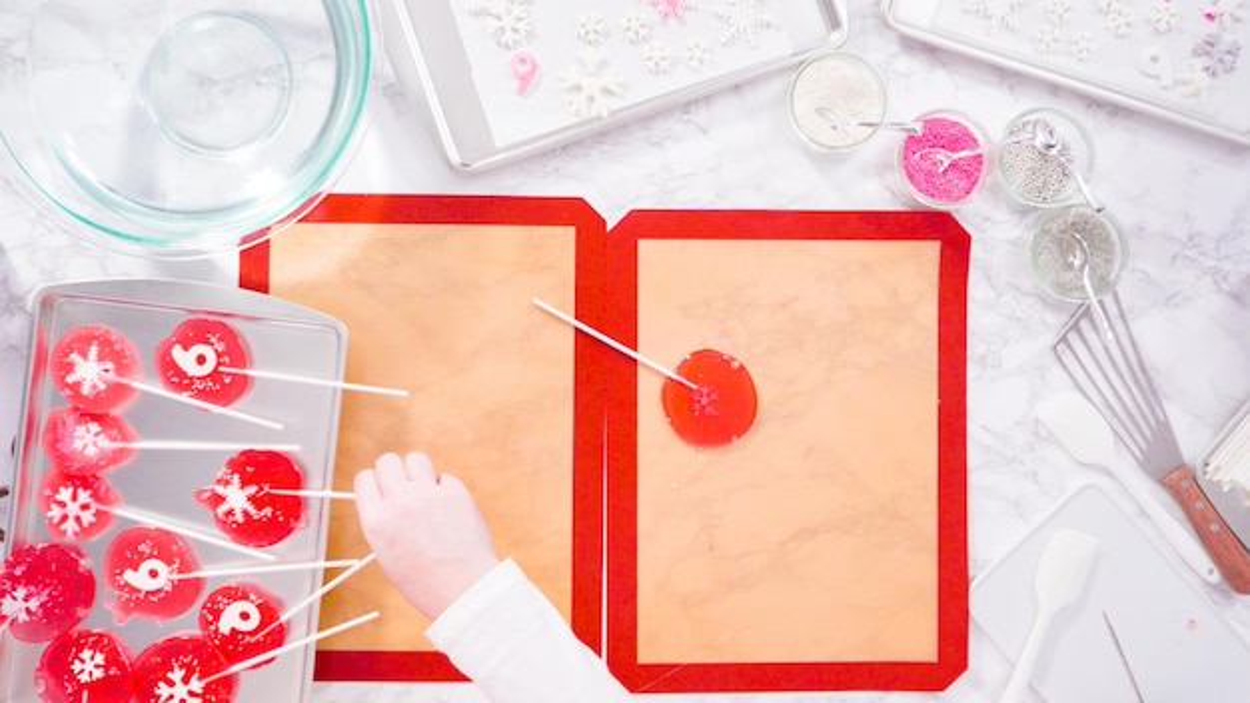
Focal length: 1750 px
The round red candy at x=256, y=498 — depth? About 39.3 inches.
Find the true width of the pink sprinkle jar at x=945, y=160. About 2.4 inches.
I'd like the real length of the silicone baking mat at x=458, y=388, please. About 11.9 inches.
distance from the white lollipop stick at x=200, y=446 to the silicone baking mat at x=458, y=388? About 6.9 inches.
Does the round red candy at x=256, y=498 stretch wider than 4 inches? Nope.
